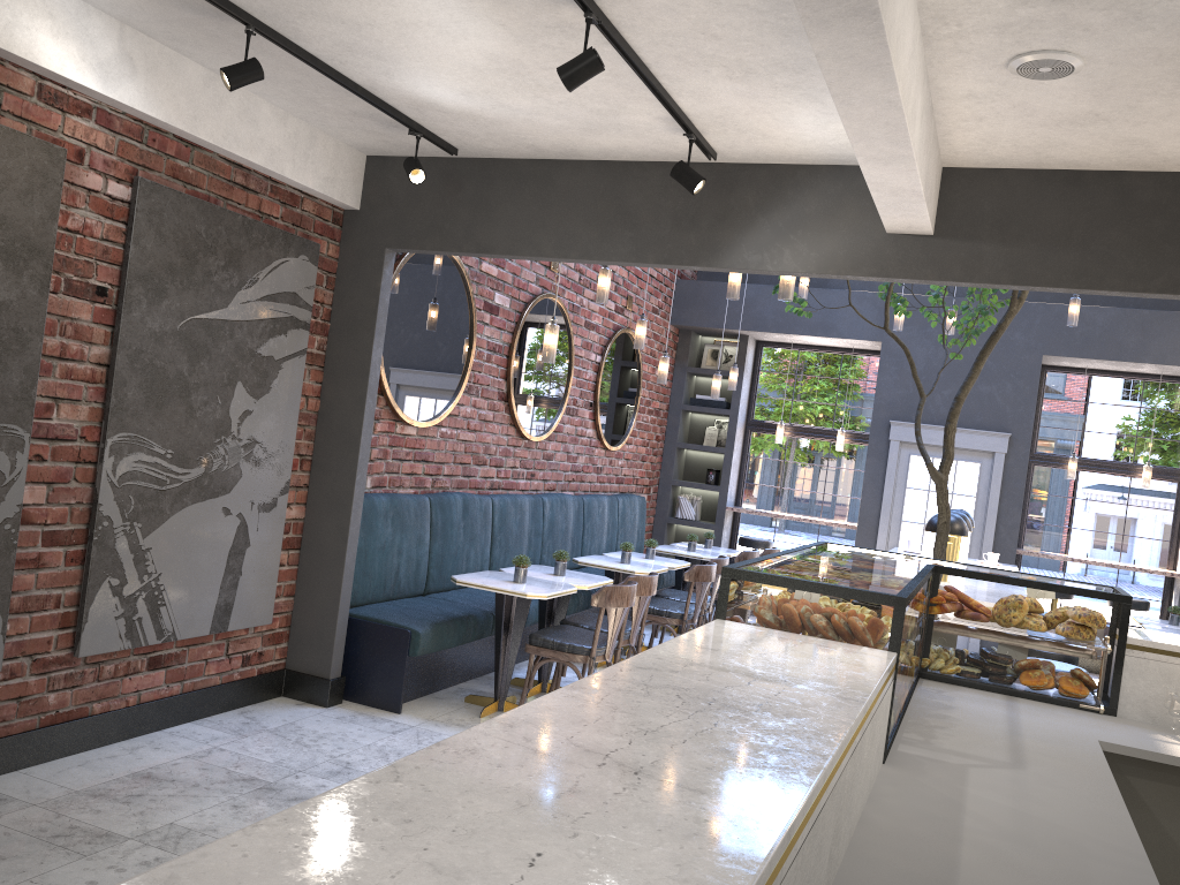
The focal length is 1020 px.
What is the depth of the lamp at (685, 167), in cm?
438.7
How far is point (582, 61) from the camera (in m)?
3.238
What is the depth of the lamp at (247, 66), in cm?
378.1
